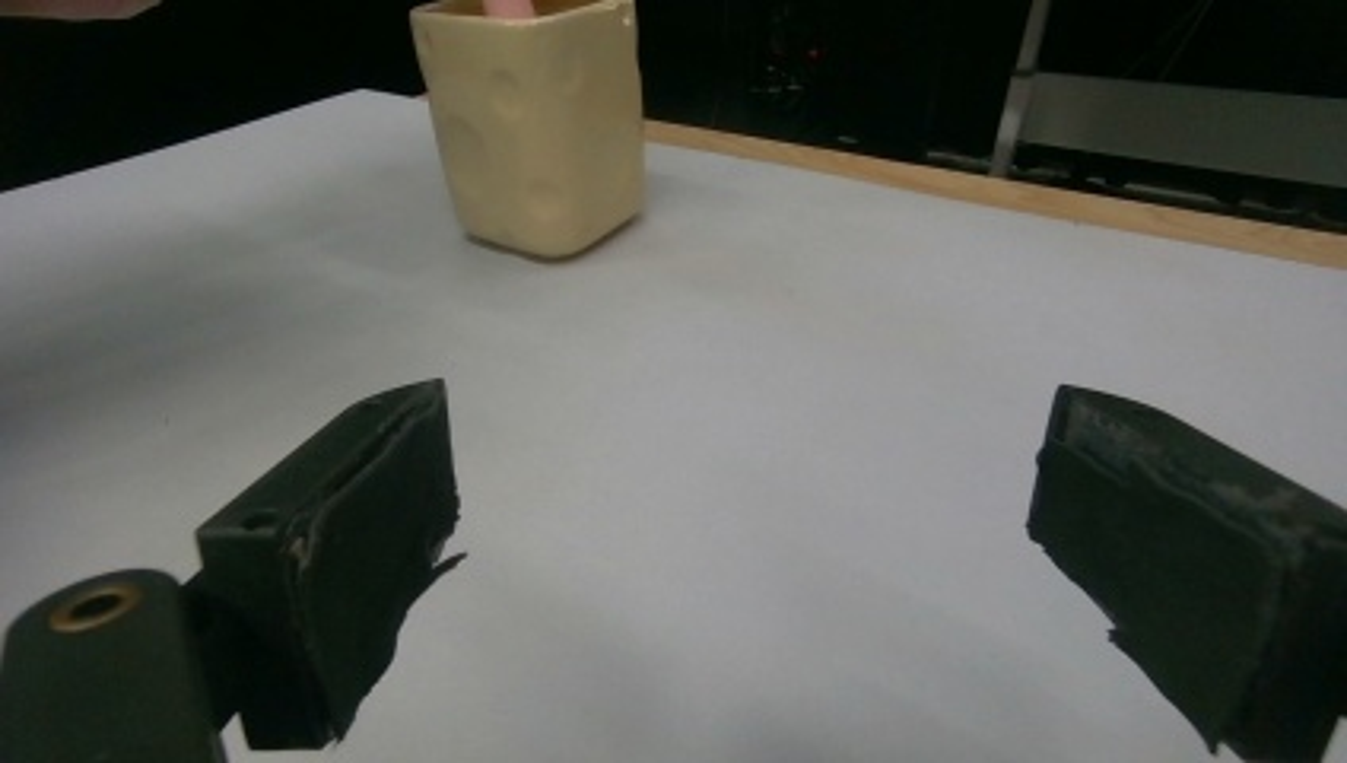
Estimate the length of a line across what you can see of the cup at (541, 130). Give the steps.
Actual span ≈ 9.9 cm
Endpoints: (436, 130), (643, 130)
Span in pixels = 643 - 436 = 207 px
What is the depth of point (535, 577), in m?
0.196
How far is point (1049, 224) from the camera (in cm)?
35.5
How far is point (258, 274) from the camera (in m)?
0.346
